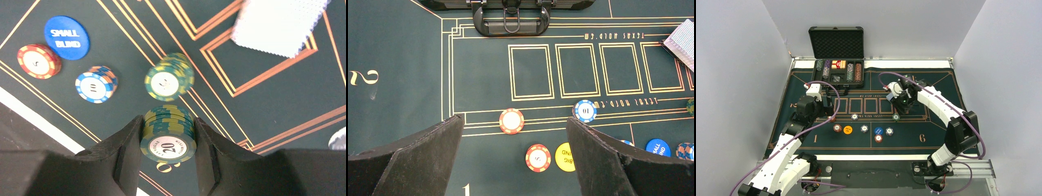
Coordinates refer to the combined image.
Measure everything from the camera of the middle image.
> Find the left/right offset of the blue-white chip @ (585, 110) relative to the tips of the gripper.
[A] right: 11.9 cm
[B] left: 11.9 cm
A
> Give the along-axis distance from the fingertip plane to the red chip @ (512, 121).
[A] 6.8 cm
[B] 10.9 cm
A
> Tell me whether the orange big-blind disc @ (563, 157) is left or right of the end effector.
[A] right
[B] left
A
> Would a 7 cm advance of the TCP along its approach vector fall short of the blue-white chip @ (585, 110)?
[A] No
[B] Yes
B
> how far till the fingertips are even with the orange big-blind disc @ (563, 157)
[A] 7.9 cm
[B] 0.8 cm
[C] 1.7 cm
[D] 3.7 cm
D
